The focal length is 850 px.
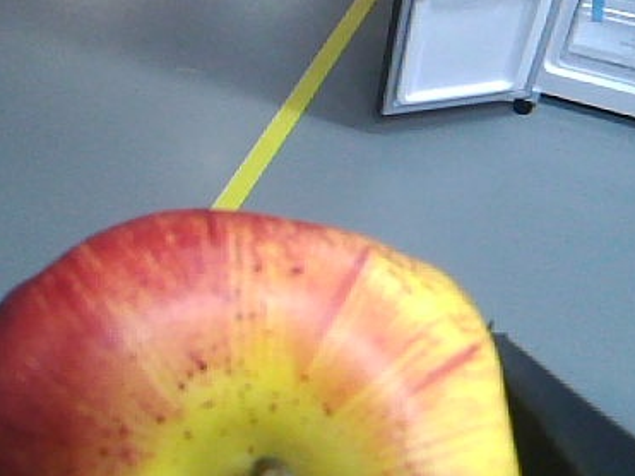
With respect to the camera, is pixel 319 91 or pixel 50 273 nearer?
pixel 50 273

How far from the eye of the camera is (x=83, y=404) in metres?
0.088

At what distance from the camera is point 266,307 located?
0.093 metres

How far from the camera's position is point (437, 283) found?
10.6cm

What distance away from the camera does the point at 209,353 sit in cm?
9.0

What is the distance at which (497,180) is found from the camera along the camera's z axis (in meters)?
1.913

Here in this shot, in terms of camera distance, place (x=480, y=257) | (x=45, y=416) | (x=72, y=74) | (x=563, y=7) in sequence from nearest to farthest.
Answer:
1. (x=45, y=416)
2. (x=480, y=257)
3. (x=563, y=7)
4. (x=72, y=74)

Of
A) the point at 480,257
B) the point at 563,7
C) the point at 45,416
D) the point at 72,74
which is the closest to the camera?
the point at 45,416

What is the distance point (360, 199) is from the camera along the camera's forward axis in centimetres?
183.7

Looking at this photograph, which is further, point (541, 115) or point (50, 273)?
point (541, 115)

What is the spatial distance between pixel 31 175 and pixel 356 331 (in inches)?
72.44

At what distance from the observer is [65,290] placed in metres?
0.093

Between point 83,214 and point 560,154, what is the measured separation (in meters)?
1.084

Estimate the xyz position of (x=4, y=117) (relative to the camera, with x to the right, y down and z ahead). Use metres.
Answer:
(-0.744, -0.286, 1.944)

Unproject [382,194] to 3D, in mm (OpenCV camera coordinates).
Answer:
(140, -96, 1855)

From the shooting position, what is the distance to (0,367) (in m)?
0.090

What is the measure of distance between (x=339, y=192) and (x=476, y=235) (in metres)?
0.300

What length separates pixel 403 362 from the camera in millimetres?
95

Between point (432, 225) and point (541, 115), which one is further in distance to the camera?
point (541, 115)

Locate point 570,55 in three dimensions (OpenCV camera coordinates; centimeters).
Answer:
(60.9, -44.3, 208.5)

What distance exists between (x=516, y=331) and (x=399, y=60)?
63.3 centimetres

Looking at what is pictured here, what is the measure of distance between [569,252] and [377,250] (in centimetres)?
174.9

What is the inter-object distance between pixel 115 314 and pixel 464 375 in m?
0.039
